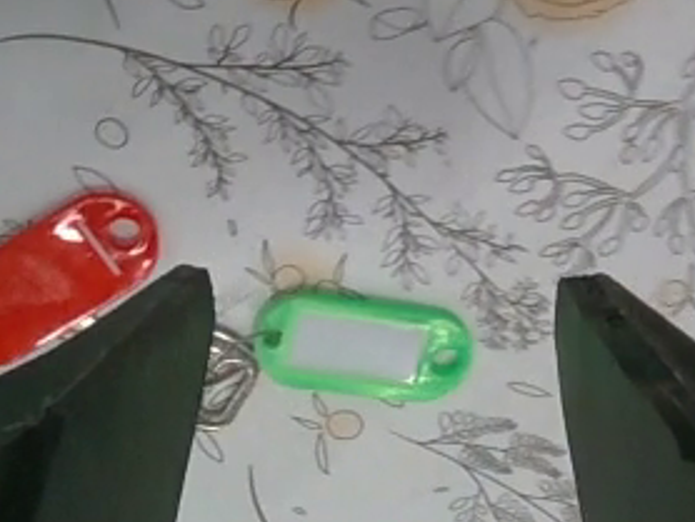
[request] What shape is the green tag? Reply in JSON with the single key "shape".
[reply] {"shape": "rounded rectangle"}
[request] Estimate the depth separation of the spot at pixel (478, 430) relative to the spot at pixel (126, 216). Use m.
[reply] Looks like 0.037 m.
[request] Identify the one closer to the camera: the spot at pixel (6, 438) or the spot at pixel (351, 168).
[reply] The spot at pixel (6, 438), I think.
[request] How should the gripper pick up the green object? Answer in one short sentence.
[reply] Grip it gently across its narrow sides, taking care not to snag the metal ring.
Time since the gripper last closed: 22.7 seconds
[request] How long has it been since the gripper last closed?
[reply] 22.7 seconds
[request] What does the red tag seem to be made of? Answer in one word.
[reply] Plastic
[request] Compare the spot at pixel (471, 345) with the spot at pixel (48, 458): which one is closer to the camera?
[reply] Closer: the spot at pixel (48, 458)
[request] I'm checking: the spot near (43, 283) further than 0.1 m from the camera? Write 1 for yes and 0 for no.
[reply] 1
